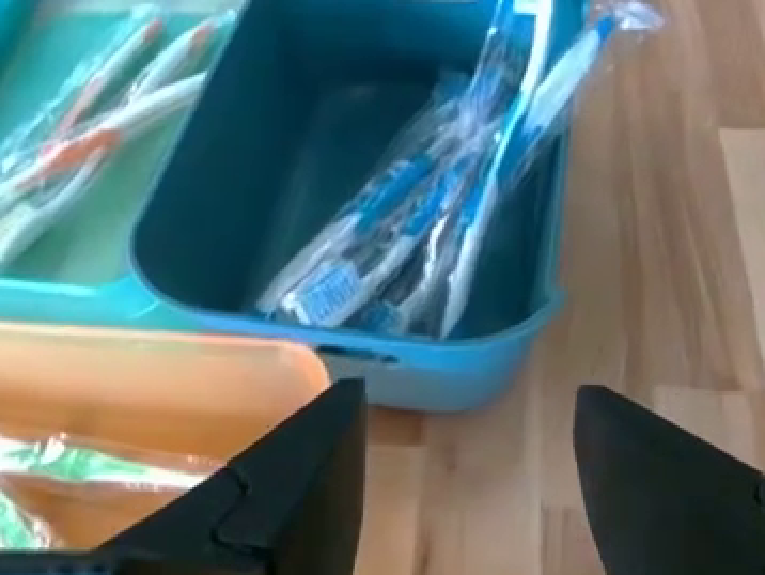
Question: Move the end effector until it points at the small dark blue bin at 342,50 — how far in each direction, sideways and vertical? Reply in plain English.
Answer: Centering the claw on the small dark blue bin at 342,50 means moving it 4.6 centimetres to the left and 5.7 centimetres up.

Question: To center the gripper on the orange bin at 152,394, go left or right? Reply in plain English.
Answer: Compared with the jaws, the orange bin at 152,394 is off to the left.

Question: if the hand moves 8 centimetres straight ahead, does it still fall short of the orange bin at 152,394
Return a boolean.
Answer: True

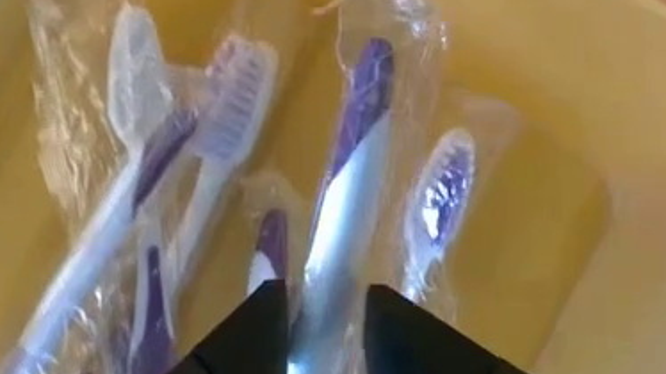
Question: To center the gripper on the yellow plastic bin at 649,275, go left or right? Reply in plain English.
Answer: Compared with the jaws, the yellow plastic bin at 649,275 is off to the right.

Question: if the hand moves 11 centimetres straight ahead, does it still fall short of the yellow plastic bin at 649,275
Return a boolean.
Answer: False

